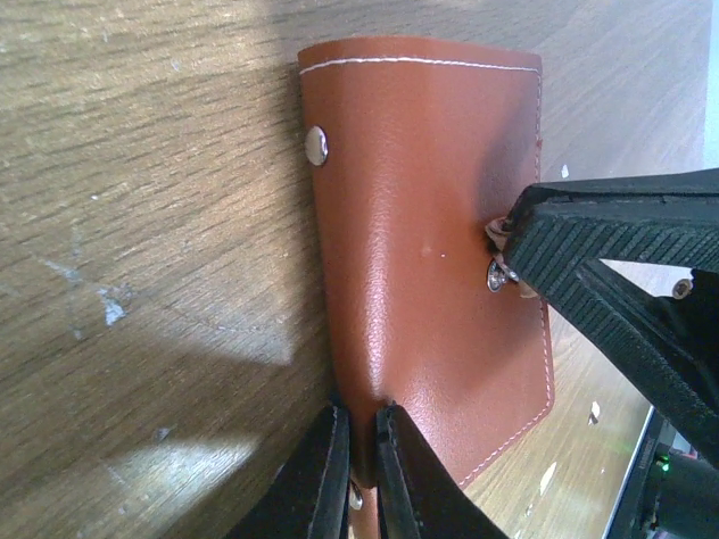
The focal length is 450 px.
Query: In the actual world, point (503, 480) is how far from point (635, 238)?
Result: around 121 mm
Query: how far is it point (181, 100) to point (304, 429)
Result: around 65 mm
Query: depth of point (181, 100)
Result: around 67 mm
